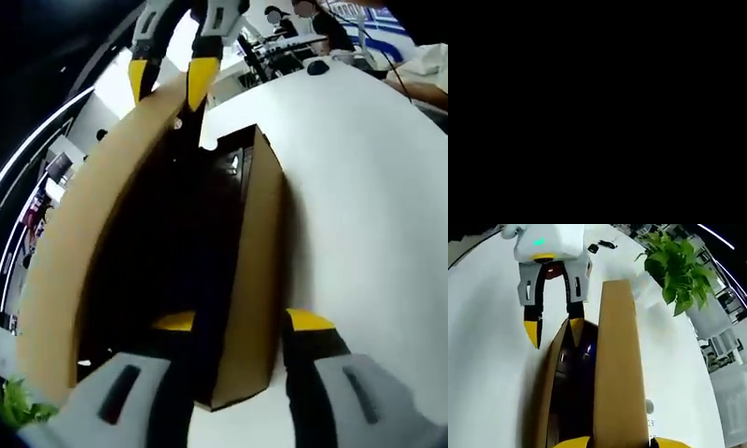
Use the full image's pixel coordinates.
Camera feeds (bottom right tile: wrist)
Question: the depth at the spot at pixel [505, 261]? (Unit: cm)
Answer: Around 40.5 cm.

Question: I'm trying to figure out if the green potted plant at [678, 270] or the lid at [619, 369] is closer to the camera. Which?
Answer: It's the lid.

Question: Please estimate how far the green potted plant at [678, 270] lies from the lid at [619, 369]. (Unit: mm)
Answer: 527 mm or so.

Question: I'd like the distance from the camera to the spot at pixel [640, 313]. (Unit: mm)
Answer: I'd estimate 640 mm.

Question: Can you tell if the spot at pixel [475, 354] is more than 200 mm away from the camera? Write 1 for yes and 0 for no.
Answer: 1

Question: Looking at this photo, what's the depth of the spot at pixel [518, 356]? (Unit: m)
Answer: The depth is 0.293 m.

